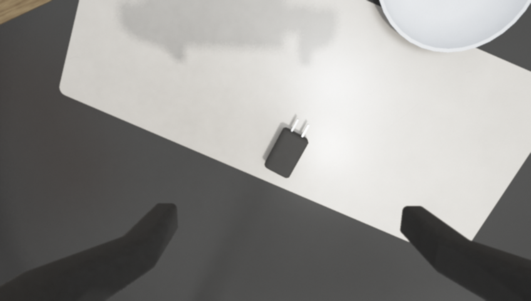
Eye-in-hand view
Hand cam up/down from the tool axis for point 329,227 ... Down
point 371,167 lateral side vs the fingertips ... Right
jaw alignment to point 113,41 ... Left 17.7 centimetres / up 9.6 centimetres
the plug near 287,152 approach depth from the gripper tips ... 20.3 centimetres
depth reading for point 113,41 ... 33.6 centimetres
